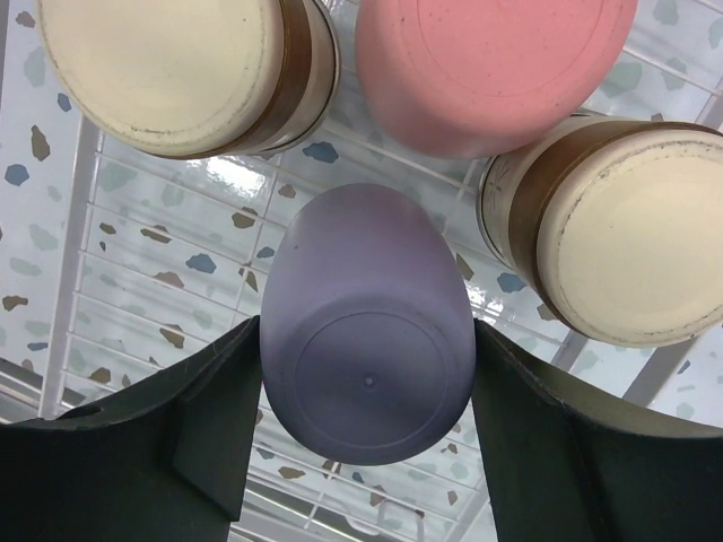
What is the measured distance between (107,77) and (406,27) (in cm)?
8.2

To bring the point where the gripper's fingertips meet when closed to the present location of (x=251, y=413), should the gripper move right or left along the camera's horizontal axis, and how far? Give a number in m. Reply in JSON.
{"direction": "left", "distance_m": 0.032}

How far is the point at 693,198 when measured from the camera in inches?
4.67

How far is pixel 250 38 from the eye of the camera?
0.369 feet

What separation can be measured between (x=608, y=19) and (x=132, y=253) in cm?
27.5

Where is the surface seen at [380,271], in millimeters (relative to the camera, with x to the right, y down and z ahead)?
(2, -2, 113)

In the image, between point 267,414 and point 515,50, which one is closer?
point 515,50

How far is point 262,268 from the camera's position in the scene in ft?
0.900

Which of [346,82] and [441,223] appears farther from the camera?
[441,223]

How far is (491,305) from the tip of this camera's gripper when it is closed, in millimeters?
145

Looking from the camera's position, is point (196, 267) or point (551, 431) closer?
point (551, 431)

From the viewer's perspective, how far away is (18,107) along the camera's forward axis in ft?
0.825

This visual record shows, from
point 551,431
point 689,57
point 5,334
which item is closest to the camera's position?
point 551,431

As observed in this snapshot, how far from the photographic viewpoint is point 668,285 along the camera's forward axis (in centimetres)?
12.7

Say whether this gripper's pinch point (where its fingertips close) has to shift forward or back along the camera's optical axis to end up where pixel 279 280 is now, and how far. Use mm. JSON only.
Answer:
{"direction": "back", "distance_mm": 24}

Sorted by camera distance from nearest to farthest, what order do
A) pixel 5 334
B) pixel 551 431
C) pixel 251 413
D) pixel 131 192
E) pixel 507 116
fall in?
pixel 551 431 → pixel 507 116 → pixel 251 413 → pixel 131 192 → pixel 5 334

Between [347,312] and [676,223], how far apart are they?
0.094 m

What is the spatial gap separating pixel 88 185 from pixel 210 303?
99mm

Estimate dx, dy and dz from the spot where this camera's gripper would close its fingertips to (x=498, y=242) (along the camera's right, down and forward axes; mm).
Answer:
(54, -33, 35)

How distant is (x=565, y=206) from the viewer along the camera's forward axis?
0.404ft

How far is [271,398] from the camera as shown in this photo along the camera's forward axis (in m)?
0.120

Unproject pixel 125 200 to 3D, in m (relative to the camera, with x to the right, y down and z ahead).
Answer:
(-0.147, -0.047, 0.266)

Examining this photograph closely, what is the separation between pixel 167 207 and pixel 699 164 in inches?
10.11

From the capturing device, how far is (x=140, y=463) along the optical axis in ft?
0.220

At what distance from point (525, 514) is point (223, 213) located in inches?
9.01

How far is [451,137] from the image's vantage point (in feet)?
0.364

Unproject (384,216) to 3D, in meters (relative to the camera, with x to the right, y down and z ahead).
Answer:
(0.005, -0.020, 0.143)
